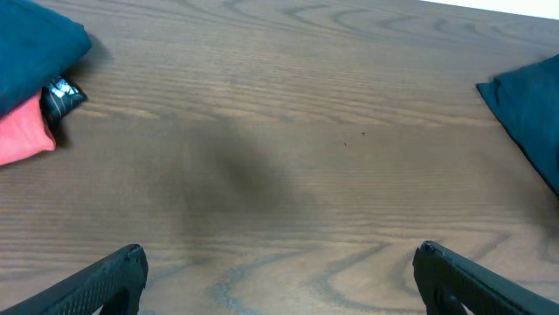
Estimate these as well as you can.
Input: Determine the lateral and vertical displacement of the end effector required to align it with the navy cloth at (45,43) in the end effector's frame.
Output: It's 25.5 centimeters left and 5.0 centimeters up.
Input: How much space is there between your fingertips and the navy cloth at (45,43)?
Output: I estimate 36.4 centimeters.
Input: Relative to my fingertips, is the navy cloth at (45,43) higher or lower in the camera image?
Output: In the camera image, the navy cloth at (45,43) appears higher than the fingertips.
